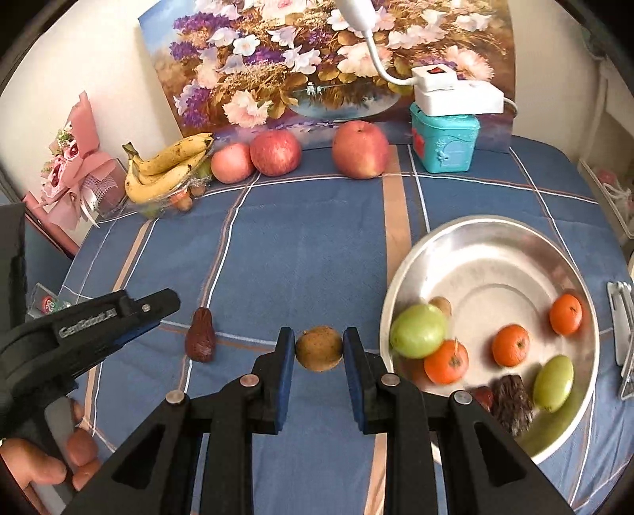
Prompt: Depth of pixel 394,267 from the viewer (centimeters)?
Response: 22.2cm

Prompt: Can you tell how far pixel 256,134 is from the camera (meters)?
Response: 0.358m

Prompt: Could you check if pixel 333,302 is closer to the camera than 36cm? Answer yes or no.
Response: yes

